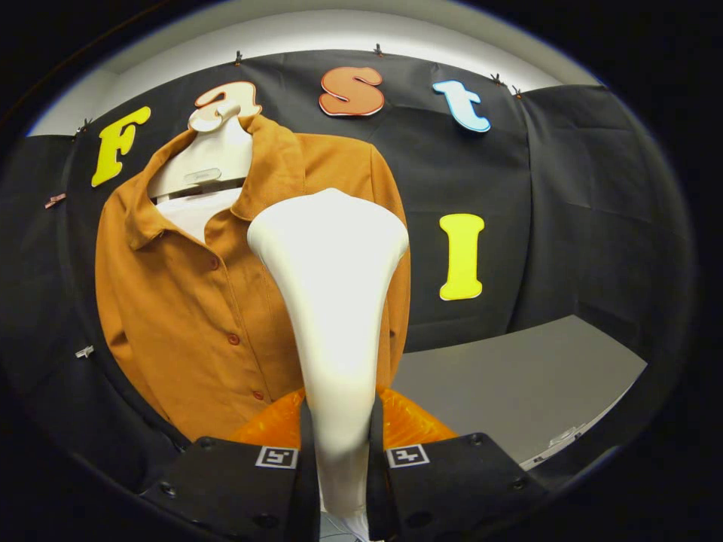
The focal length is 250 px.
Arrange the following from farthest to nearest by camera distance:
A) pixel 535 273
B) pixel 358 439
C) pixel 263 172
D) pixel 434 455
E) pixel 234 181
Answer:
pixel 535 273, pixel 234 181, pixel 263 172, pixel 358 439, pixel 434 455

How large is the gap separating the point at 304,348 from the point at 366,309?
3.6 cm

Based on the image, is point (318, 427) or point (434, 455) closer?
point (434, 455)

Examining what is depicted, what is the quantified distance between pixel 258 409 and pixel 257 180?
1.018ft

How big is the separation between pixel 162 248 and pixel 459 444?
0.31 metres

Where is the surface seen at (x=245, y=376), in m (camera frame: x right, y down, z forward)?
(-0.135, 0.143, 0.243)

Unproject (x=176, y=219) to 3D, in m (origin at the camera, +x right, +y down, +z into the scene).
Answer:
(-0.195, -0.067, 0.204)

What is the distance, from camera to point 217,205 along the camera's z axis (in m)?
0.21

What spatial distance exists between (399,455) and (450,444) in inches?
0.76

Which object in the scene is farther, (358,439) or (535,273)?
(535,273)

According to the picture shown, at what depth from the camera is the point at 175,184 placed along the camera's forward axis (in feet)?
0.69

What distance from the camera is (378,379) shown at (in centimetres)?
26.4

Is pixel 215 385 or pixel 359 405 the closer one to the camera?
pixel 359 405

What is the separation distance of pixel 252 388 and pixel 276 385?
3.1 centimetres

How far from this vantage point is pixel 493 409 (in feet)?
0.82

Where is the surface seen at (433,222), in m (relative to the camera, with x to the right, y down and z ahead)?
(0.211, -0.163, 0.689)

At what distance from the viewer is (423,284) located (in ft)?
2.42

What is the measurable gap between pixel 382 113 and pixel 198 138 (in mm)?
559

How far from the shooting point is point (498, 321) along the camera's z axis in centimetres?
84.4

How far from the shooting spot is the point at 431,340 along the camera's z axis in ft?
2.63

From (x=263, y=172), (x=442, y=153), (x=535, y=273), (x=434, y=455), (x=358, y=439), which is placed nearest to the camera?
(x=434, y=455)

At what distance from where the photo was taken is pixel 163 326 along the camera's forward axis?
220 mm

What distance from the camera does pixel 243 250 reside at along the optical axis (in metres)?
0.22
